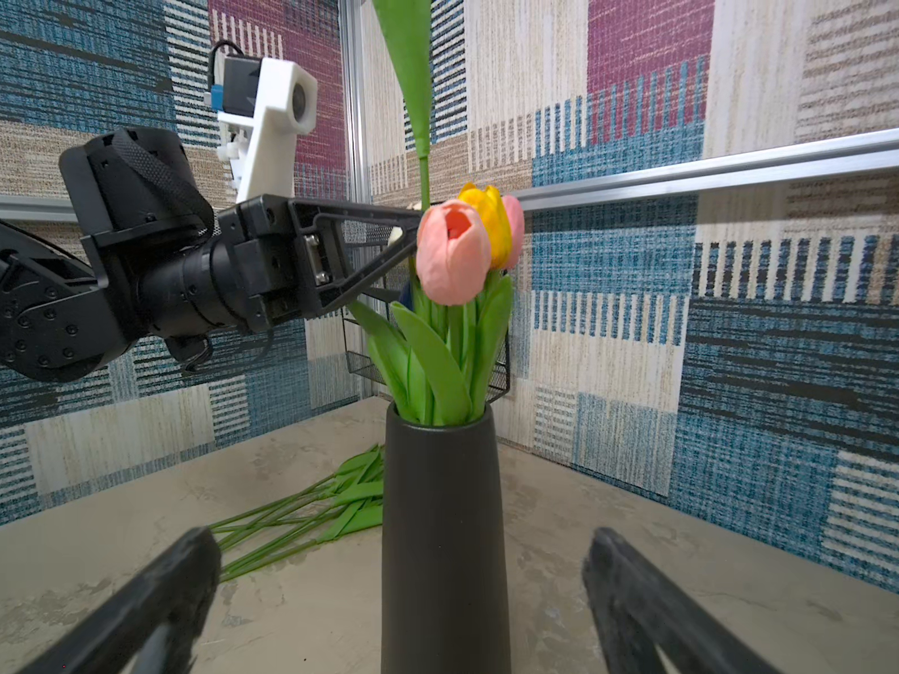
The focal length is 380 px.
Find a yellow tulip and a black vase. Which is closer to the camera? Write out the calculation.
Yellow tulip: pixel (499, 228), depth ≈ 19.8 cm
Black vase: pixel (443, 544), depth ≈ 23.0 cm
Depths: 19.8 < 23.0
Closer to the camera: yellow tulip
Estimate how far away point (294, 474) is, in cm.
59.8
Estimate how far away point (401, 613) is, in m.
0.249
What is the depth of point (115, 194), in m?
0.237
